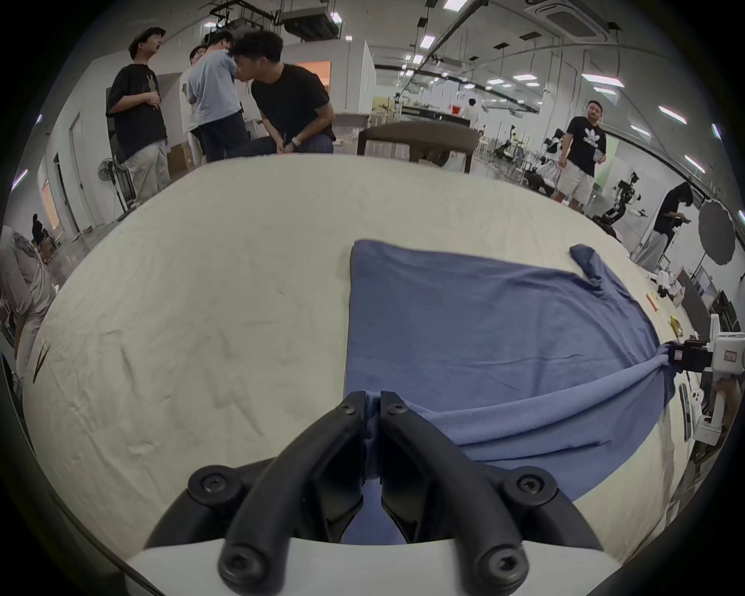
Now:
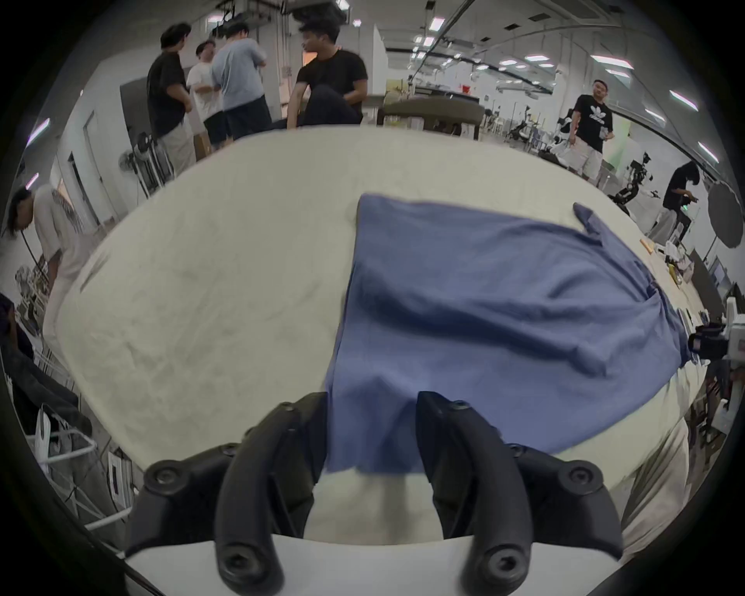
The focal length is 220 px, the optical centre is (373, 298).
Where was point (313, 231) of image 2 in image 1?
[222, 437]
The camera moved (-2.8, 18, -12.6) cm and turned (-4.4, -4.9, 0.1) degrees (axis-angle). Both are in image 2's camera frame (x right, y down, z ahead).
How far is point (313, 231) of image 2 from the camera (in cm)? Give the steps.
Same point in image 1: (222, 437)
Lens distortion: too large to triangulate
Estimated depth ≈ 26.1 cm
